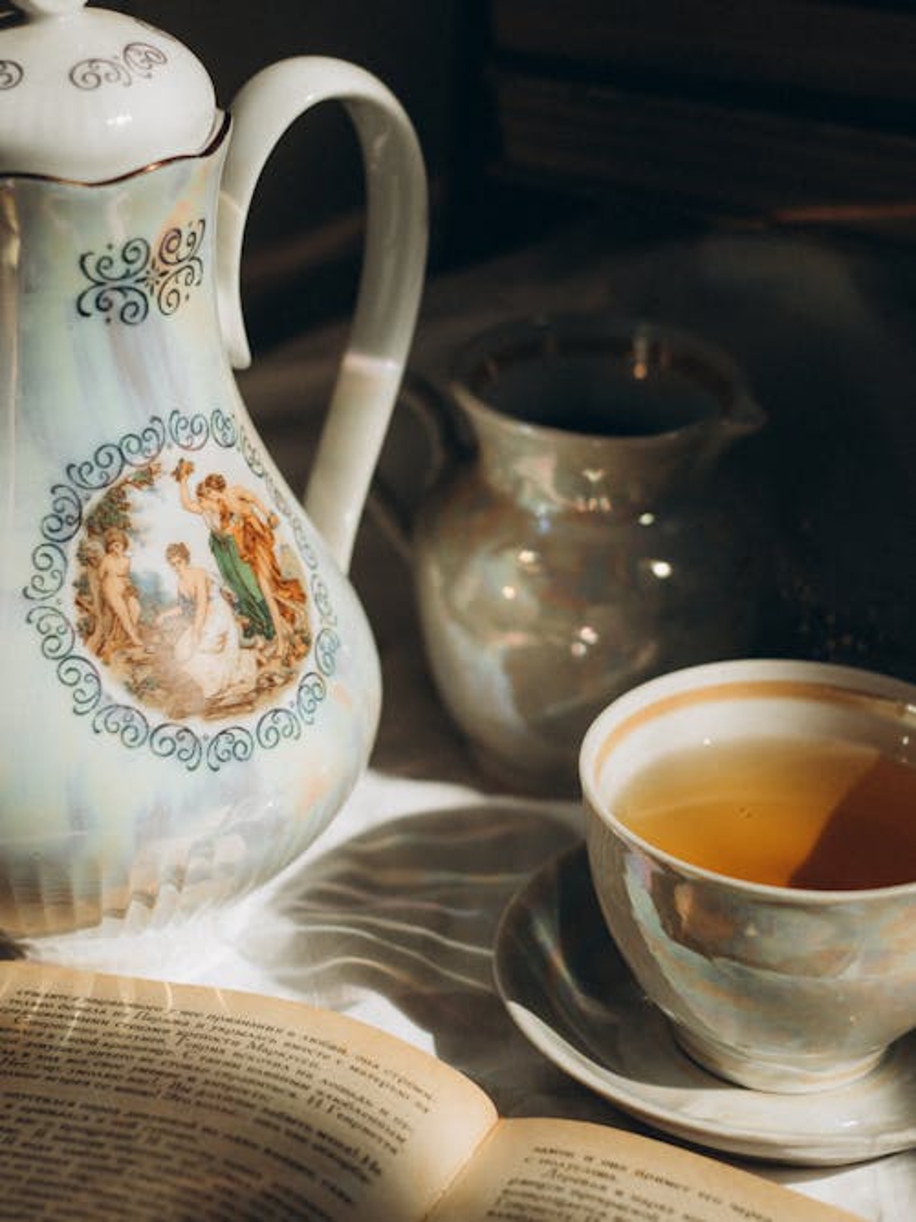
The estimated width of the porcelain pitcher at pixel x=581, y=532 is 8.8 cm.
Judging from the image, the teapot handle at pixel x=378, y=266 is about 12.6 cm long.
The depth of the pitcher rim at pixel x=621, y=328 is 66.7 cm.
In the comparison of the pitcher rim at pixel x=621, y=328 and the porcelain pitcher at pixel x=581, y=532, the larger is the porcelain pitcher.
